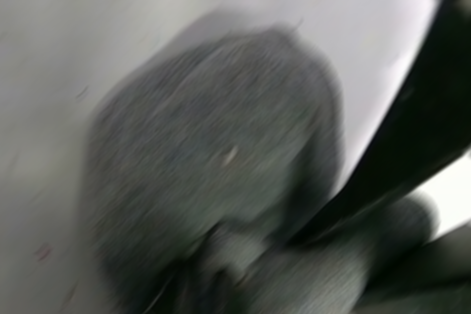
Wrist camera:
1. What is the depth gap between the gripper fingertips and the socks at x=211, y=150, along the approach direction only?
The approach depth from the fingertips to the socks at x=211, y=150 is about 0.9 cm.
